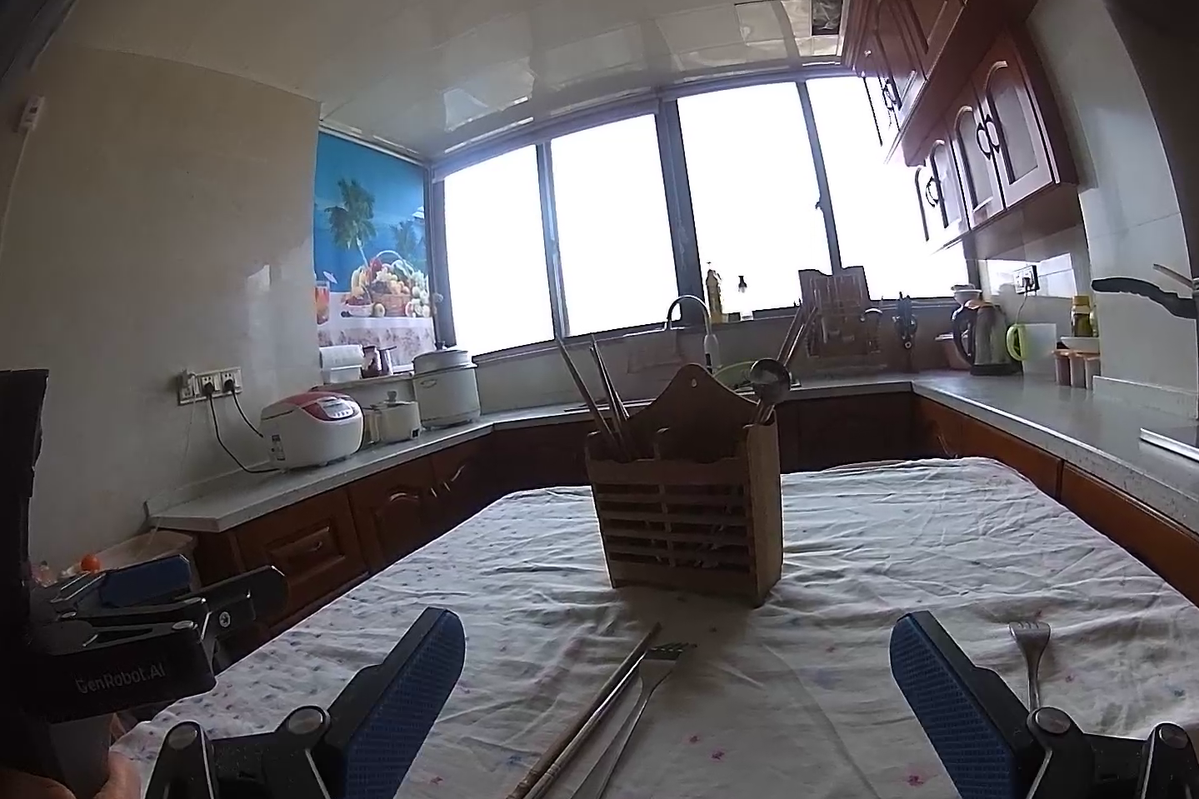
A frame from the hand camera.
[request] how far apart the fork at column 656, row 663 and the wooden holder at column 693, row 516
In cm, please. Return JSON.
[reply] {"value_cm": 12.0}
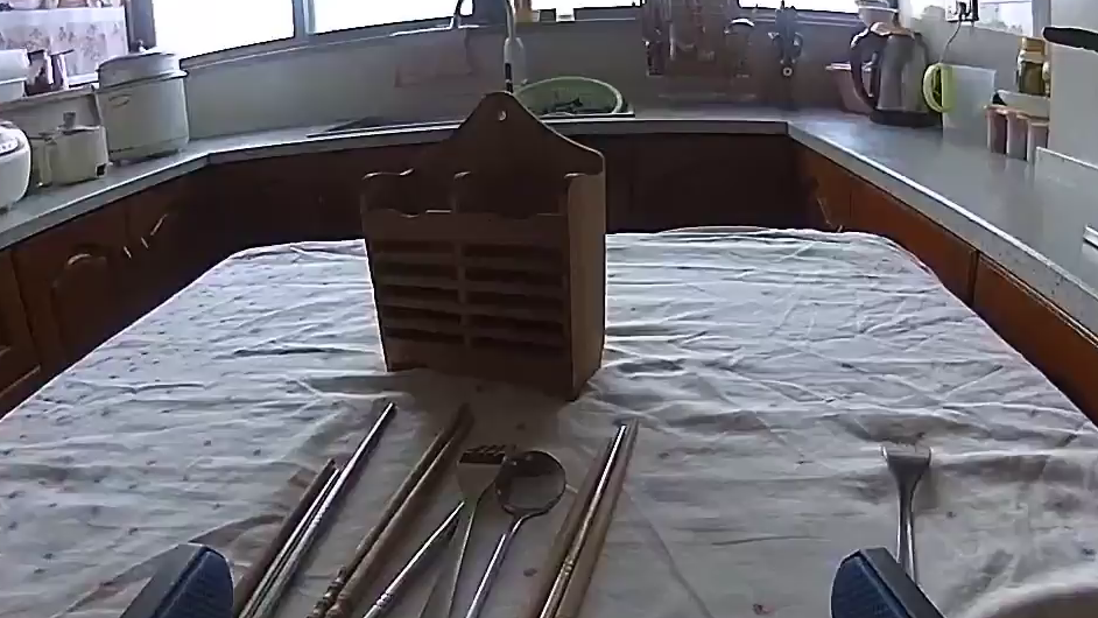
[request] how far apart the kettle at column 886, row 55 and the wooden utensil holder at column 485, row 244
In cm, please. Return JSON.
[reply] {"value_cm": 145.6}
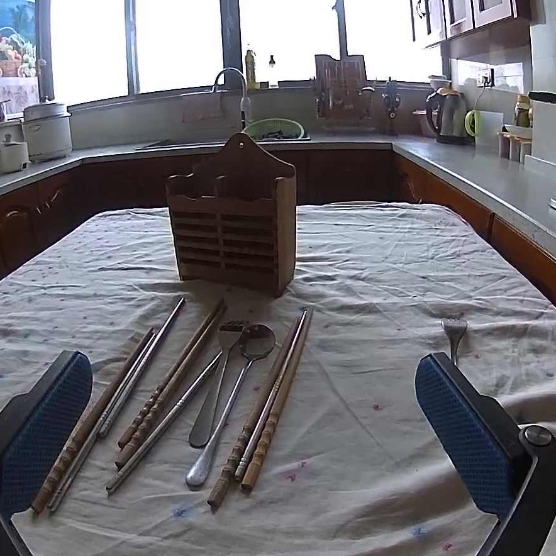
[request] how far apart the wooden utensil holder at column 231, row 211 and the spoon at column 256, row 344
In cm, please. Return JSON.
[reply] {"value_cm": 16.1}
